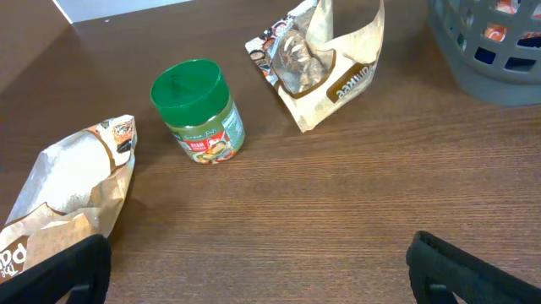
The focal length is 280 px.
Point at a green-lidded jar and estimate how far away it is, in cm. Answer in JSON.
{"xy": [190, 96], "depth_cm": 22.9}
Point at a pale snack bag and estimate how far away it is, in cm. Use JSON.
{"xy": [318, 67], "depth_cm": 29.5}
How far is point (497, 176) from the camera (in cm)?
22.0
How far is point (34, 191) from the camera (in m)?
0.256
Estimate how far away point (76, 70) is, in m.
0.481
